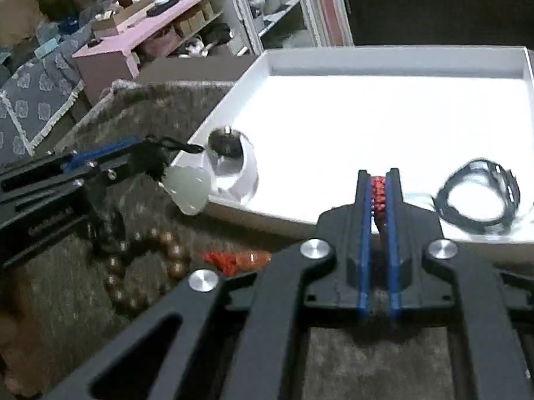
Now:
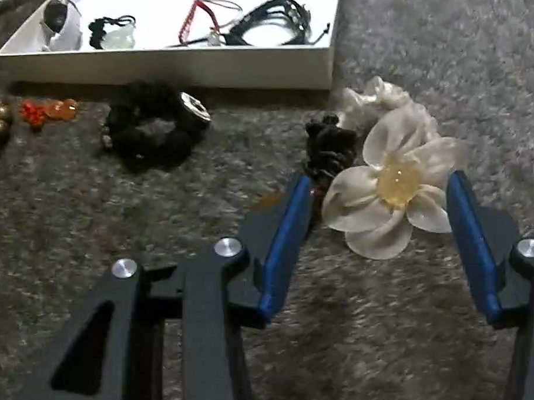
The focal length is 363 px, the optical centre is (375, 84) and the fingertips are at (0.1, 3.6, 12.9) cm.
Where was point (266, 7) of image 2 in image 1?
[468, 166]
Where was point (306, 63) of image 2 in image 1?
[530, 249]
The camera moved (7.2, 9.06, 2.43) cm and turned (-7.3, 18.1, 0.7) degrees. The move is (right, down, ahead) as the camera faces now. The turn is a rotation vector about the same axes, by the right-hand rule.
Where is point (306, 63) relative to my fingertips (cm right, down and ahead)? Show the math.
In image 1: (530, 249)
Lens distortion: too large to triangulate
Depth by eye ~ 21.1 cm
Right of the camera = (x - centre x) * depth / focal length = (306 - 375) * 21.1 / 363 = -4.0 cm
Down from the camera = (y - centre y) * depth / focal length = (63 - 84) * 21.1 / 363 = -1.2 cm
Offset = (right, down, depth) - fingertips = (-4.0, -1.2, 21.1) - (0.1, 3.6, 12.9) = (-4.1, -4.8, 8.2) cm
If I closed now, would that point be between the fingertips? no
